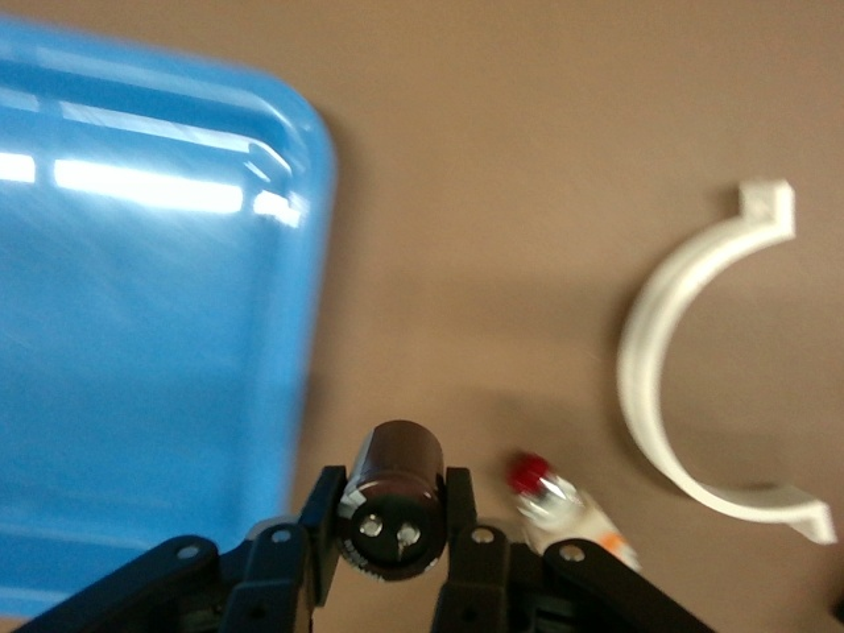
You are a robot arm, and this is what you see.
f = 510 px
Prompt: Work out how far the capacitor located at [392, 495] is from the camera's viewpoint.
Response: roughly 12.9 cm

Prompt: For my lab report, what is the width of the capacitor located at [392, 495]?
Response: roughly 2.8 cm

